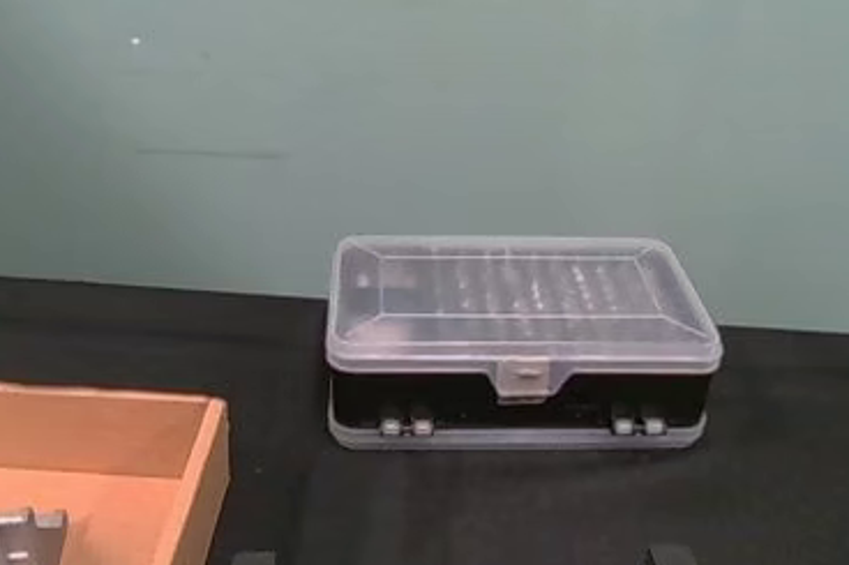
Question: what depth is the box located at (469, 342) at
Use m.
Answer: About 0.351 meters

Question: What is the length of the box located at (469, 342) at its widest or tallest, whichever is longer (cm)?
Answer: About 15.5 centimeters

